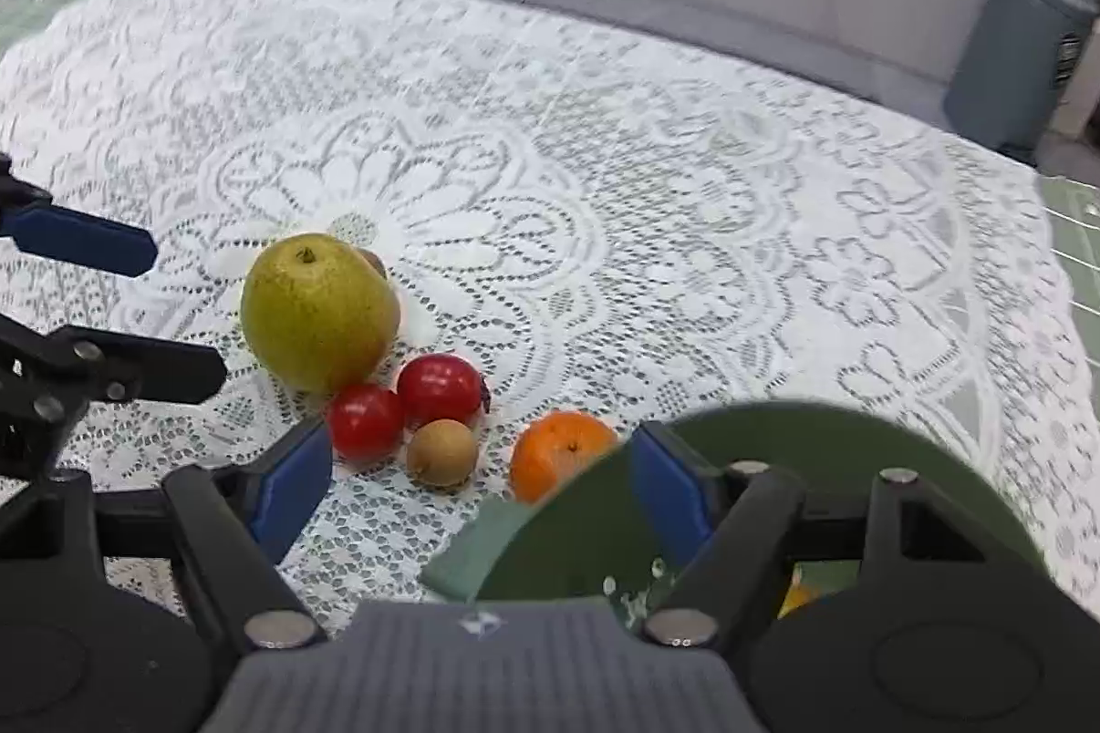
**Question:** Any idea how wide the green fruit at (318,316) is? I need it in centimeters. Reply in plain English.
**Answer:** For the green fruit at (318,316), the width is 6.2 cm.

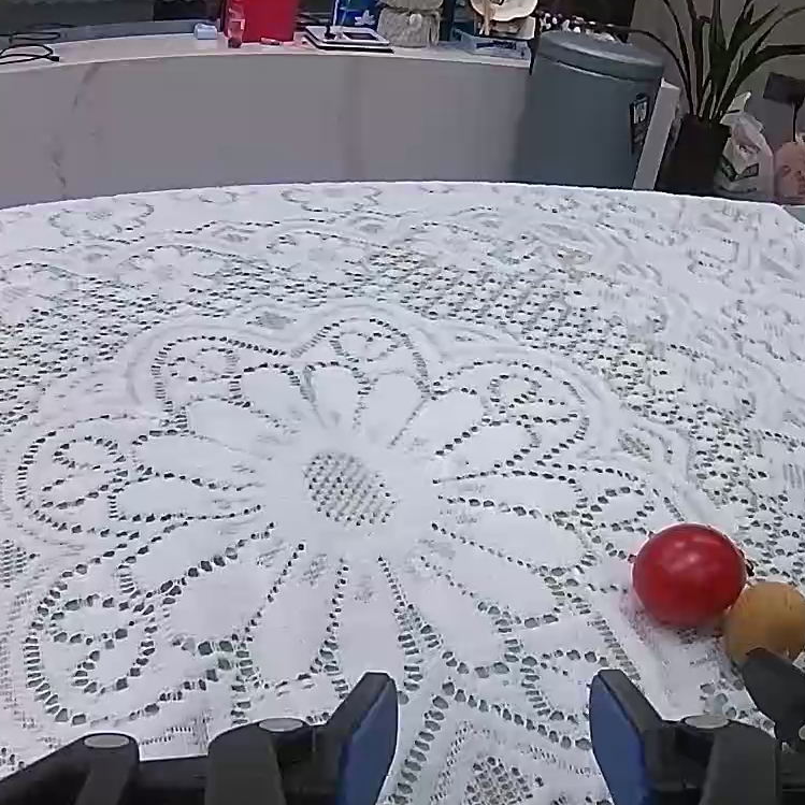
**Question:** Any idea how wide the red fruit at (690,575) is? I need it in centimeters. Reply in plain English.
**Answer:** For the red fruit at (690,575), the width is 3.2 cm.

